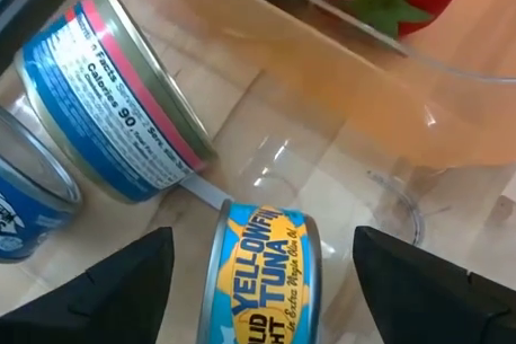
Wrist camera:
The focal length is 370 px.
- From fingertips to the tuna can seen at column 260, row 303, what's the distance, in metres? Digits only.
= 0.019
